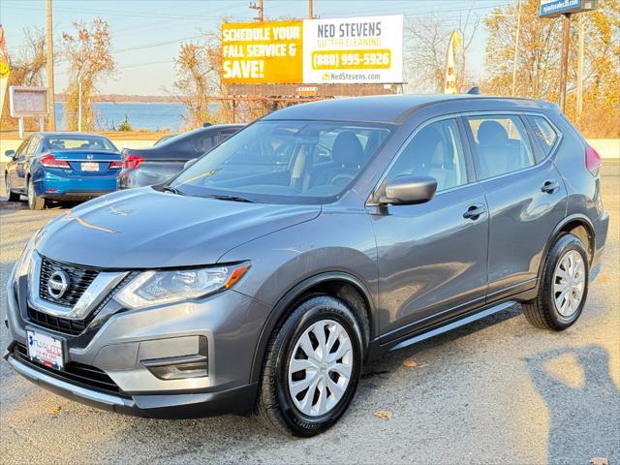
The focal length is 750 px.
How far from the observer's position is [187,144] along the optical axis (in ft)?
35.5

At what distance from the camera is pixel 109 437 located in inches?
157

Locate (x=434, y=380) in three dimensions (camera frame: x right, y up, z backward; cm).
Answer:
(81, -96, -487)

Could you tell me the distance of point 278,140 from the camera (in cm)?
511

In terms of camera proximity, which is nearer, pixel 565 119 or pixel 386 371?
pixel 386 371

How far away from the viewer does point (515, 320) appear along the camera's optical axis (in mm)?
6352

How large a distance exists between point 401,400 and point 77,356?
6.40 feet

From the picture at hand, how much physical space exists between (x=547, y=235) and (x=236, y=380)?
3.01m

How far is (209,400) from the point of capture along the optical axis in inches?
141

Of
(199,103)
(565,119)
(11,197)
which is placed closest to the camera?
(565,119)

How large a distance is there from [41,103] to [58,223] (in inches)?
1694

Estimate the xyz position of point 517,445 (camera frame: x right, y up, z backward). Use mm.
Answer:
(1086, -1111, -3924)

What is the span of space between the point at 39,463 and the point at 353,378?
1679 mm

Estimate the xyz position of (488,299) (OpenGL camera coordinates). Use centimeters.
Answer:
(124, -47, -521)

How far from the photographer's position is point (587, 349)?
5535 millimetres

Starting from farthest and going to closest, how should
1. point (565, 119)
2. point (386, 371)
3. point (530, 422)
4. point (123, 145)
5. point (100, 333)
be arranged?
1. point (123, 145)
2. point (565, 119)
3. point (386, 371)
4. point (530, 422)
5. point (100, 333)

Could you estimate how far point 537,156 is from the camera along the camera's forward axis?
5.72m

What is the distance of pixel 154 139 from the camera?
42031 mm

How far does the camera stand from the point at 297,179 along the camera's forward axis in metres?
4.66

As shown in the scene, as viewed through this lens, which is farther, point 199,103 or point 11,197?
point 199,103

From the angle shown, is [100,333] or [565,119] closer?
[100,333]

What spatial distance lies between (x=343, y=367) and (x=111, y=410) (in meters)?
1.26

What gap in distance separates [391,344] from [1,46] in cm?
2379
